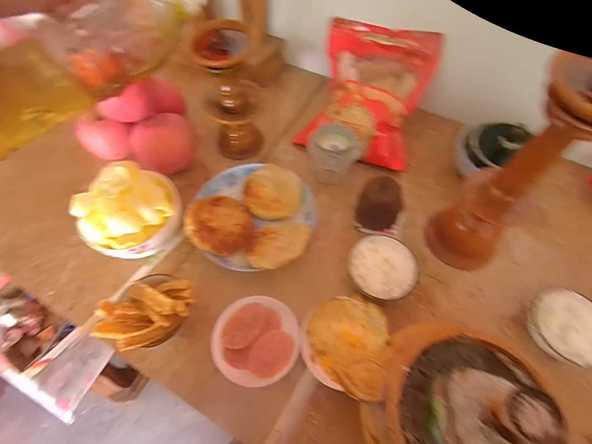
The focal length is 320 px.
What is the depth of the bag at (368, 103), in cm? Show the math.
Edge pixels: (406, 29), (363, 161)
Physical span: about 23.1 cm
Apparent span = sqrt((406 - 363)^2 + (161 - 29)^2) = 139 px
Depth = focal length * physical span / apparent span = 320 * 23.1 / 139 = 53.2 cm
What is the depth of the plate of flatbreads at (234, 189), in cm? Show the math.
Edge pixels: (192, 202), (315, 203)
Physical span: about 18.0 cm
Apparent span = sqrt((315 - 192)^2 + (203 - 202)^2) = 123 px
Depth = focal length * physical span / apparent span = 320 * 18.0 / 123 = 46.8 cm
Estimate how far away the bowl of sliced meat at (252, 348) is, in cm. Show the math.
Edge pixels: (255, 295), (255, 387)
Physical span: about 11.4 cm
Apparent span = 387 - 295 = 92 px
Depth = focal length * physical span / apparent span = 320 * 11.4 / 92 = 39.7 cm
